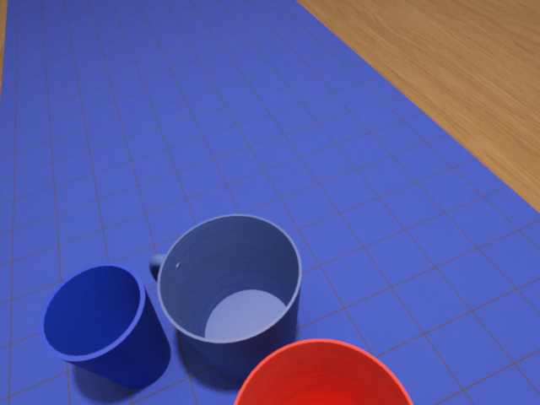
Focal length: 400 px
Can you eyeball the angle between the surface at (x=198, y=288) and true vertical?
5 degrees
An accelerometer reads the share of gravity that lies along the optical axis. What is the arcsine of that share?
50 degrees
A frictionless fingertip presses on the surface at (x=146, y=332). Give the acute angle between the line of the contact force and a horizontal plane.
6 degrees
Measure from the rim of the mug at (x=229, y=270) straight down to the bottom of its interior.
9 centimetres
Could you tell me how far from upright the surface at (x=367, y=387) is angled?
5 degrees
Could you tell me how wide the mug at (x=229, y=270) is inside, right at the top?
9 centimetres
